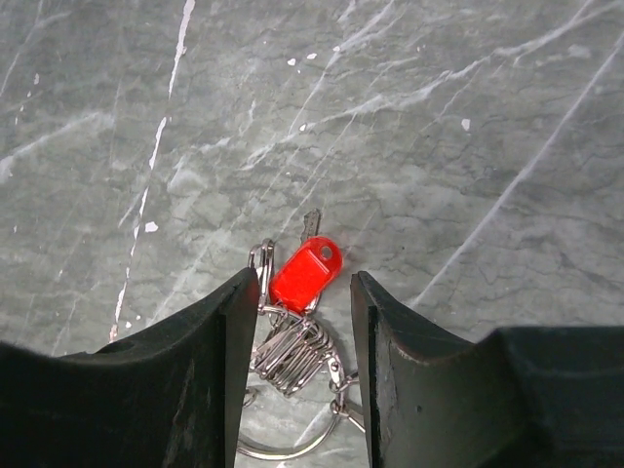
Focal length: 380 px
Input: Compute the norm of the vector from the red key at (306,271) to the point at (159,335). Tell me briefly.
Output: ~0.106 meters
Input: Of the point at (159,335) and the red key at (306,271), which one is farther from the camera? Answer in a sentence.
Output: I think the red key at (306,271).
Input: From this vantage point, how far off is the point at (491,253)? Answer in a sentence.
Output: I'd estimate 0.174 meters.
